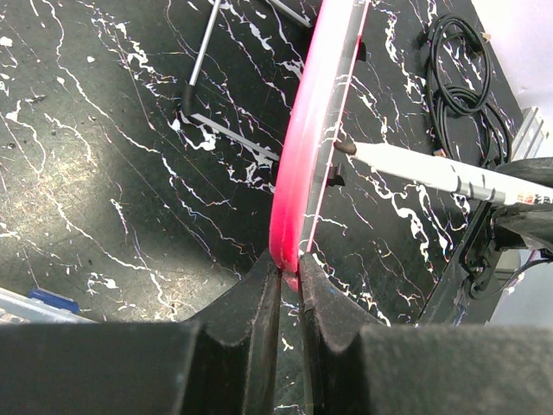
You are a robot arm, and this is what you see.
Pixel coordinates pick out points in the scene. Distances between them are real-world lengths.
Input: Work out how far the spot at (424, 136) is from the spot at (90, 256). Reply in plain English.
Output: Straight-line distance, the spot at (424, 136) to the spot at (90, 256): 41.1 centimeters.
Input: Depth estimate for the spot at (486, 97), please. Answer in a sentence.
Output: The spot at (486, 97) has a depth from the camera of 54.9 centimeters.
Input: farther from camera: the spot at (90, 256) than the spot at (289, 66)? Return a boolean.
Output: False
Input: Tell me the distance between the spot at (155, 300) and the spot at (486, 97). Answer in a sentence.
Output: The distance of the spot at (155, 300) from the spot at (486, 97) is about 54.2 centimeters.
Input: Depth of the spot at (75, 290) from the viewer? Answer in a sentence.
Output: The range from the camera to the spot at (75, 290) is 25.5 centimeters.
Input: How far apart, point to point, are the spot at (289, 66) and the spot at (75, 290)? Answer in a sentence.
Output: The real-world distance between the spot at (289, 66) and the spot at (75, 290) is approximately 27.1 centimeters.
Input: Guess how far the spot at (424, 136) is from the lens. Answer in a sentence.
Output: From the viewpoint of this photo, the spot at (424, 136) is 48.2 centimeters away.
